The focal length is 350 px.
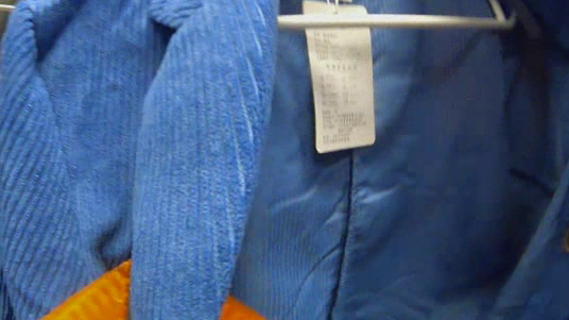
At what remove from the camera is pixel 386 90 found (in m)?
0.204

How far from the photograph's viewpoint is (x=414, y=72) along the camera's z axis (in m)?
0.205

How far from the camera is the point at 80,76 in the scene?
117 millimetres

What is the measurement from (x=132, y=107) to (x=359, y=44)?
0.452 ft

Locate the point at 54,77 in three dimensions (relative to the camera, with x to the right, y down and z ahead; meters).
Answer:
(-0.091, -0.036, 0.109)

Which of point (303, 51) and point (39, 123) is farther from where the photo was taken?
point (303, 51)

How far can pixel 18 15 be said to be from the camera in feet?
0.308

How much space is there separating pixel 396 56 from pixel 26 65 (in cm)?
20.4

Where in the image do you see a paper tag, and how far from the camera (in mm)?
(341, 77), 191 mm

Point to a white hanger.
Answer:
[395,20]

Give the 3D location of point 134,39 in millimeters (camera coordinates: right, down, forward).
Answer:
(-64, -60, 130)

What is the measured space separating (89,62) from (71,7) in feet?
0.103

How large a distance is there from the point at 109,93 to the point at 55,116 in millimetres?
27

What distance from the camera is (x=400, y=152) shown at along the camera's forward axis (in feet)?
0.694

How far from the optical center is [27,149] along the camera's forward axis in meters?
0.100

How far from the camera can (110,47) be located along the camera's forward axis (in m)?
0.126

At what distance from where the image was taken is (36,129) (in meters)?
0.102
